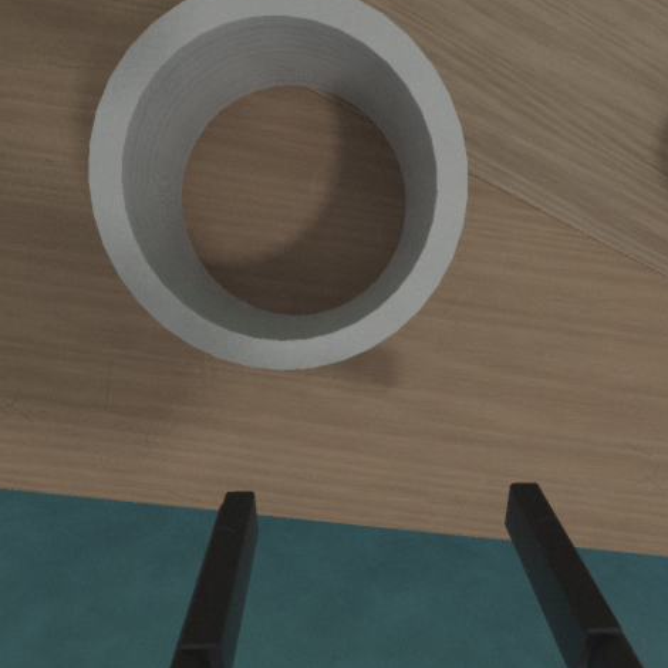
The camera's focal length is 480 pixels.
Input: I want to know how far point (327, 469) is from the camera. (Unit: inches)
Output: 7.2 in.
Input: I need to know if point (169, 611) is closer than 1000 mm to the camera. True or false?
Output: True.
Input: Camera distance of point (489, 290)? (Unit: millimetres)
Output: 172 mm.
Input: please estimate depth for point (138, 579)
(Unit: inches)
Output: 22.7 in.
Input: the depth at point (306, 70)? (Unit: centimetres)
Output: 14.4 cm.
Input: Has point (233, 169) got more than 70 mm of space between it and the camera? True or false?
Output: True.
